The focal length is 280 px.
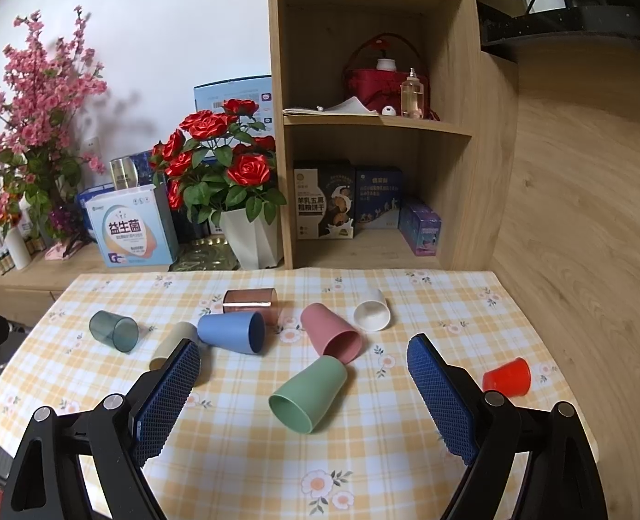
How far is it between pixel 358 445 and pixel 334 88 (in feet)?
2.904

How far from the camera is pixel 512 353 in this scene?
0.436 metres

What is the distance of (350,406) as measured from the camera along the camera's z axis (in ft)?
1.231

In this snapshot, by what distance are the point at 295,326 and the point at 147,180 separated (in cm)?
64.9

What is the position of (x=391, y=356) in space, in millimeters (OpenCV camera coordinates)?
(123, 162, 457)

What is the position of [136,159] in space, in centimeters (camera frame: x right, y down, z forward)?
(-55.7, -31.4, 70.4)

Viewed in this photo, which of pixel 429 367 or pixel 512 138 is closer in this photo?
pixel 429 367

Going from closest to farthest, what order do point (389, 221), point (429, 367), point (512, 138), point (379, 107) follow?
point (429, 367) < point (512, 138) < point (379, 107) < point (389, 221)

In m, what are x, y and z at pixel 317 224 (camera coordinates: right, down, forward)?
(-0.009, -0.108, 0.856)

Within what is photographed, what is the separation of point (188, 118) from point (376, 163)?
60.6cm

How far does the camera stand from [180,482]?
25.0cm

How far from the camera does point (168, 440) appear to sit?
0.302 metres

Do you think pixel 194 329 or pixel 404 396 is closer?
pixel 404 396

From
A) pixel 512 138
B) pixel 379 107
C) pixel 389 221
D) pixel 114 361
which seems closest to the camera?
pixel 114 361

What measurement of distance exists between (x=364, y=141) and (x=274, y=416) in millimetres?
815

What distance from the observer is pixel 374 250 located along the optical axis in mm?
824

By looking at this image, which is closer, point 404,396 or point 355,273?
point 404,396

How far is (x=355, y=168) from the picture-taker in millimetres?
852

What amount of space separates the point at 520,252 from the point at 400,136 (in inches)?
20.71

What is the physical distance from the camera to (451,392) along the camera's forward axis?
0.248ft

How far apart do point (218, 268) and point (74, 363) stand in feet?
1.499

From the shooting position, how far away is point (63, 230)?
2.746 ft

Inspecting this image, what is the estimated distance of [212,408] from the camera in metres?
0.362
